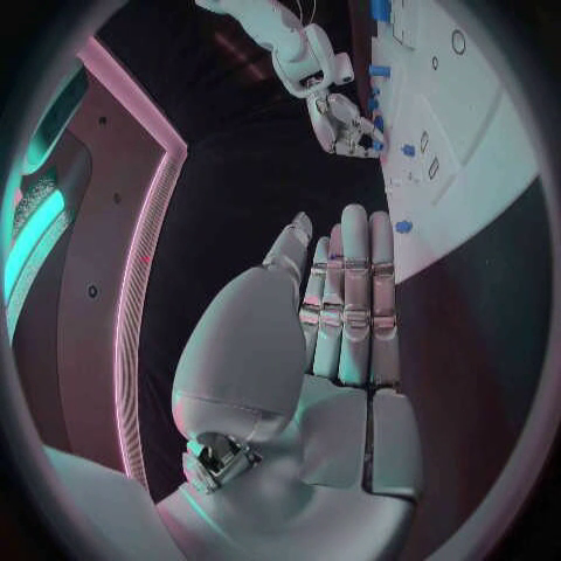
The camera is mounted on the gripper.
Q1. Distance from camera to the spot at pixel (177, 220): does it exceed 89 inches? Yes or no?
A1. No.

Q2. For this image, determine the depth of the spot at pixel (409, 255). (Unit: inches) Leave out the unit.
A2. 7.7

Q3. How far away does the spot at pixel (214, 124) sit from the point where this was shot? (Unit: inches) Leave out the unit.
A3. 47.2

